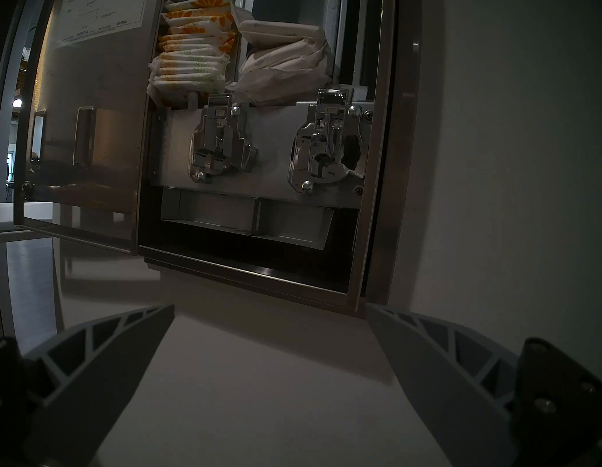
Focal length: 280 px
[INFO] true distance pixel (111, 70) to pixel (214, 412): 526 millimeters.
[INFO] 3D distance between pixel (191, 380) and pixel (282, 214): 302 millimeters.
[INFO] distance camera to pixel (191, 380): 397 millimeters.
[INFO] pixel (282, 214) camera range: 294 millimeters.
